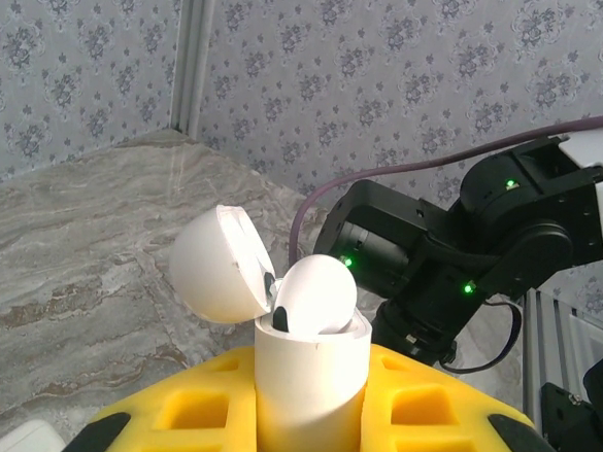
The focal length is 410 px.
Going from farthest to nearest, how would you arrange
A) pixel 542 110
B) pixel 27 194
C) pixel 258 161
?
pixel 258 161 → pixel 542 110 → pixel 27 194

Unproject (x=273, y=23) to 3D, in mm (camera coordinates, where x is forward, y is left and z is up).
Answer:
(688, 48, 350)

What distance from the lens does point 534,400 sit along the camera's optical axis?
19.11 inches

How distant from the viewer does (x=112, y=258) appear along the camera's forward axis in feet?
1.578

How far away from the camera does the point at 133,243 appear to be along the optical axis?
0.512m

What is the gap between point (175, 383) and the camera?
71 millimetres

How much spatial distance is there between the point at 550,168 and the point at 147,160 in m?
0.603

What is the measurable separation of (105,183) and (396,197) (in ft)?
1.559

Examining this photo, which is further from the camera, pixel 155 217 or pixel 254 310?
pixel 155 217

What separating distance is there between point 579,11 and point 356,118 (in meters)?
0.334

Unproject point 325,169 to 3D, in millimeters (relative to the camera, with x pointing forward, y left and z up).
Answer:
(762, -45, 107)

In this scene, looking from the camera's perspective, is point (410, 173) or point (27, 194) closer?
point (27, 194)

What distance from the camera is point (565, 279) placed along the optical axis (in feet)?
2.143

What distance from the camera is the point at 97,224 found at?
0.520 metres

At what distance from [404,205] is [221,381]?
224 mm

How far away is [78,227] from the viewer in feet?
1.665

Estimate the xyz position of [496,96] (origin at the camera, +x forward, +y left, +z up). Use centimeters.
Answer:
(59.1, -28.7, 19.2)

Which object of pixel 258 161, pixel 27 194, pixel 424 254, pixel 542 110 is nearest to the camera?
pixel 424 254

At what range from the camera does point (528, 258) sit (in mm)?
231

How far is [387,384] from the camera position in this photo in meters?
0.071

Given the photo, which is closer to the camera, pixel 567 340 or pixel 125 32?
pixel 567 340

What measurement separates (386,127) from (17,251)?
553mm

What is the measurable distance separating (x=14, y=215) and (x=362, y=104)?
0.530m
